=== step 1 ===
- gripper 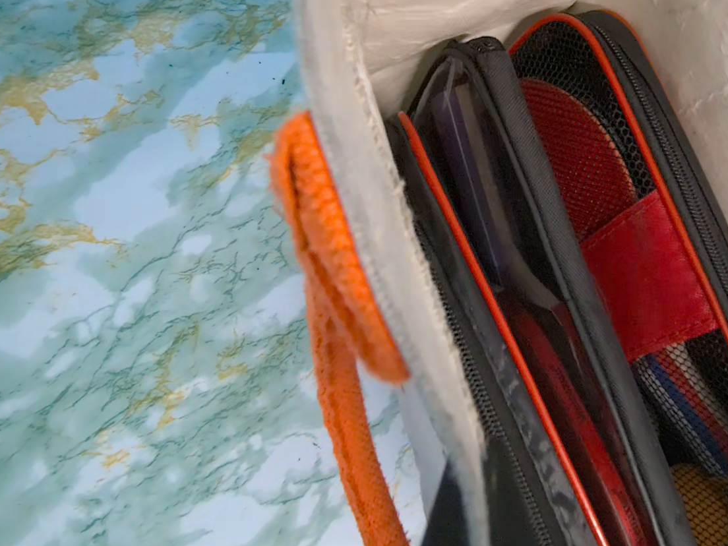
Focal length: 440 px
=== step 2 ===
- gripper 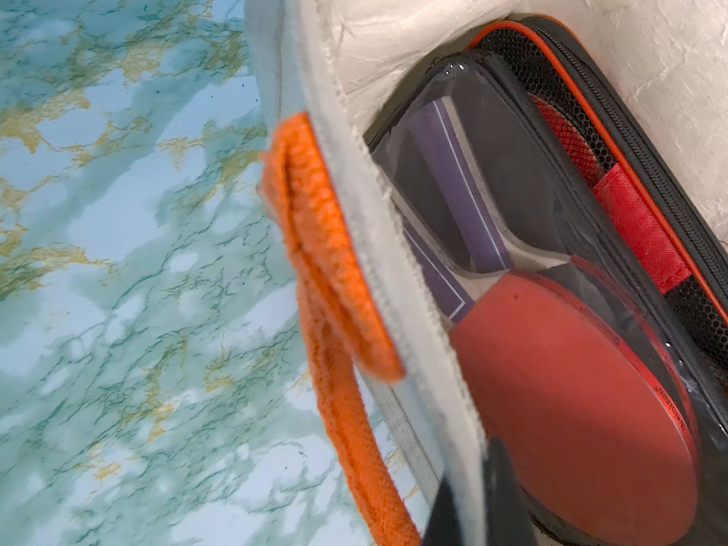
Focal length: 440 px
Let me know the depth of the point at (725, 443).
~19.2 centimetres
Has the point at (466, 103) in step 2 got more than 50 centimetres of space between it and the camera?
No
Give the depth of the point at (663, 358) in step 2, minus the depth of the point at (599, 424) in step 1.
3.3 centimetres
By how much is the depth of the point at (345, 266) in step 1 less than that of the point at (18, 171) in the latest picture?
25.9 centimetres
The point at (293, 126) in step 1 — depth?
~7.8 centimetres
